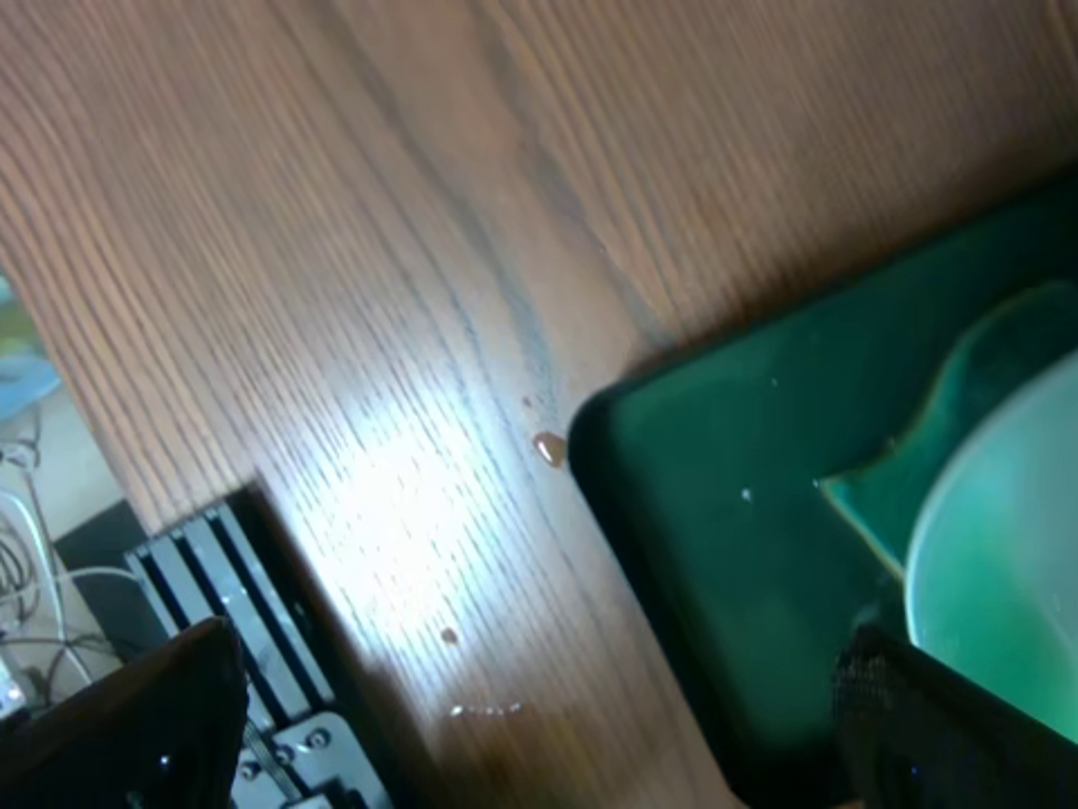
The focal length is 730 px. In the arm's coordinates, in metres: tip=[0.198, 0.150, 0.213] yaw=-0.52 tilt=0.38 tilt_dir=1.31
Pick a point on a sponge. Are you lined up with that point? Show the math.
Sponge: at (951, 416)
Going straight down, the gripper lands at: (590, 437)
Error right in the picture: about 0.137 m
Error up in the picture: about 0.014 m
Picture right, in the arm's axes = (cos(yaw), sin(yaw)) = (cos(-0.52), sin(-0.52)) = (0.868, -0.497)
Picture up, in the arm's axes = (-sin(yaw), cos(yaw)) = (0.497, 0.868)
Move = error right * picture right + error up * picture up = 0.137 * (0.868, -0.497) + 0.014 * (0.497, 0.868) = (0.126, -0.056) m
Goal = tip + move = (0.198, 0.150) + (0.126, -0.056) = (0.324, 0.094) m
Length of the move = sqrt(0.126^2 + (-0.056)^2) = 0.138 m
Lined up (within 0.02 m)? 0.138 >= 0.02, so no
